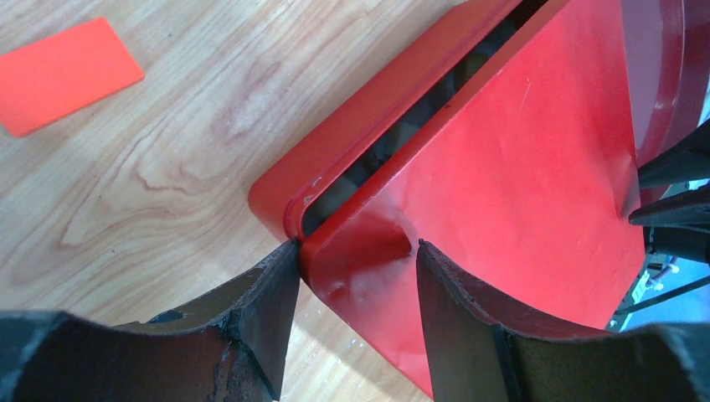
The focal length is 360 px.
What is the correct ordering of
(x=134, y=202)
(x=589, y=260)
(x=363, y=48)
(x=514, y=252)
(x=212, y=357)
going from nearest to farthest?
(x=212, y=357) → (x=134, y=202) → (x=514, y=252) → (x=363, y=48) → (x=589, y=260)

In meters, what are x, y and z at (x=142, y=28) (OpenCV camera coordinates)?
(-0.094, -0.076, 0.154)

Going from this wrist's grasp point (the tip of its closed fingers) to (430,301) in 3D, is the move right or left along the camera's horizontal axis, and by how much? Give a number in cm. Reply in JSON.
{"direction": "right", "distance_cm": 2.4}

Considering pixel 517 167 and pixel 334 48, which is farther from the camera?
pixel 334 48

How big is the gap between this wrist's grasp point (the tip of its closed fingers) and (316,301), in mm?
88

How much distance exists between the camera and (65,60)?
134mm

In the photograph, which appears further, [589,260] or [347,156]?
[589,260]

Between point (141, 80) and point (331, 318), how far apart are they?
0.165m

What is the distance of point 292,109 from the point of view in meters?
0.194

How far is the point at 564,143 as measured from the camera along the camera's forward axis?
19.0 cm

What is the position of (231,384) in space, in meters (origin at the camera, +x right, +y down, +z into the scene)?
(-0.025, 0.034, 0.068)

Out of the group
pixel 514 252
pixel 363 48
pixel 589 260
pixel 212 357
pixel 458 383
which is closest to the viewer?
pixel 212 357

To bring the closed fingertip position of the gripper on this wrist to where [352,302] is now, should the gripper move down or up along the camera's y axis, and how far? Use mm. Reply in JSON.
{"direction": "down", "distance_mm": 20}

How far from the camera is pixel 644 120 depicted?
1.344 ft

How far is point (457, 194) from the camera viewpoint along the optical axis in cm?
15.7

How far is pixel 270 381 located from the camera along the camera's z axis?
0.098 m

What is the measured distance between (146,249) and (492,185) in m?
0.165

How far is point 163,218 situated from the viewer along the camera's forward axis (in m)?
0.170

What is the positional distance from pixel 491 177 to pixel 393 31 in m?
0.114

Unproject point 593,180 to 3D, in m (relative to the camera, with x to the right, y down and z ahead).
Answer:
(0.138, -0.014, 0.214)

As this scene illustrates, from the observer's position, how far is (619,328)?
1.477 ft

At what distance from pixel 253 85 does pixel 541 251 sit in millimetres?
178

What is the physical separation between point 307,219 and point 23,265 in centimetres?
11.9

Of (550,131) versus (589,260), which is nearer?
(550,131)

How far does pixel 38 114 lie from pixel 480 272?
19.5 centimetres

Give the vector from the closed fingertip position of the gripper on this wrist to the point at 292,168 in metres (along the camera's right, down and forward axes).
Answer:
(-0.031, -0.034, 0.019)

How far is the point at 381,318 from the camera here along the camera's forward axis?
0.148 metres
